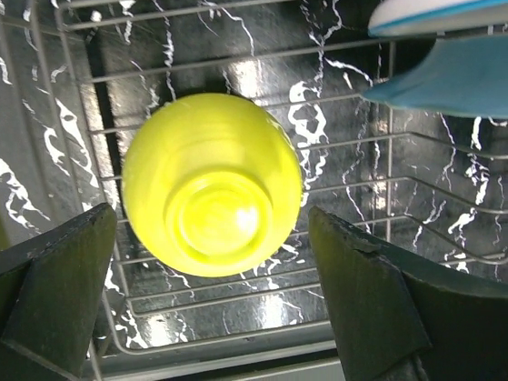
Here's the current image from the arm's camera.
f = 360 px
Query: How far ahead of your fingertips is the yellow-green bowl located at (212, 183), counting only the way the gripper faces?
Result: 2.0 centimetres
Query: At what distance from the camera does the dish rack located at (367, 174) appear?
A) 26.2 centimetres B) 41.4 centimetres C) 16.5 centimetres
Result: A) 26.2 centimetres
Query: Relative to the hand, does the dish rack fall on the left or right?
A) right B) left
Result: A) right
